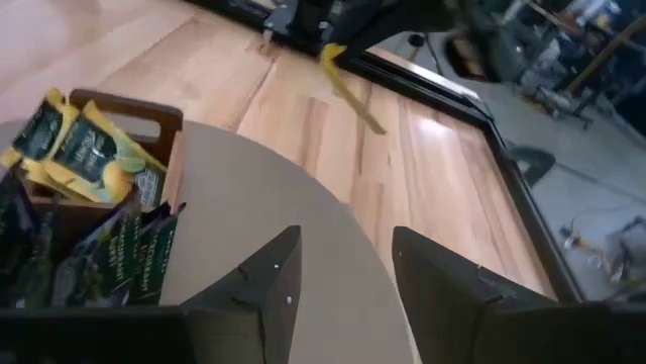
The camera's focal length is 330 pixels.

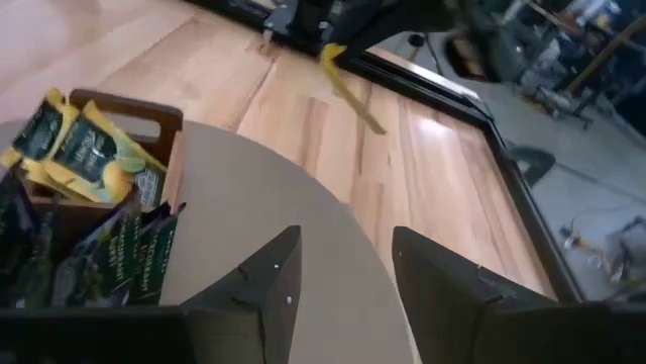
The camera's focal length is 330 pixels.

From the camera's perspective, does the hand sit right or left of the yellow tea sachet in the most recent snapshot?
Right.
